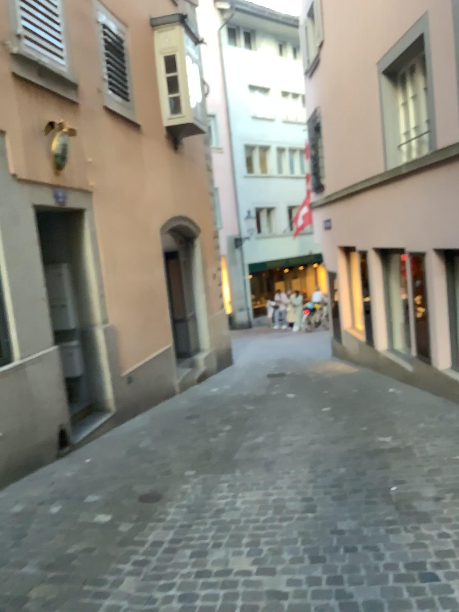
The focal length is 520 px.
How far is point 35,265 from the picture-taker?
4816 millimetres

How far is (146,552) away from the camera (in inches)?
114

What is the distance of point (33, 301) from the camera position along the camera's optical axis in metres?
4.75

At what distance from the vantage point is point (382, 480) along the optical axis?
3.62m

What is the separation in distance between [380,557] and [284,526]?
2.06ft

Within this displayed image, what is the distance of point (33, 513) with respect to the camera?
3553 millimetres

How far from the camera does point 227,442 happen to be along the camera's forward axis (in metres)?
4.98

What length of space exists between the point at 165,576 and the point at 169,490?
1.21m

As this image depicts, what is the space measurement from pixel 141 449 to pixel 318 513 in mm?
2253

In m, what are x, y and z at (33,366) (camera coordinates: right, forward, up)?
(-1.76, 4.65, -0.60)

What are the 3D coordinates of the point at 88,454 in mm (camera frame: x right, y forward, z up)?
(-1321, 4867, -1462)

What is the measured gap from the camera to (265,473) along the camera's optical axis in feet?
13.1

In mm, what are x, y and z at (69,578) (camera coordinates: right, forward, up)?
(-829, 2686, -1454)

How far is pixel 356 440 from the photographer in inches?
183

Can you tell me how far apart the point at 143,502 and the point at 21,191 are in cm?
291

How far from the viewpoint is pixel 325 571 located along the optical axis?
8.22ft
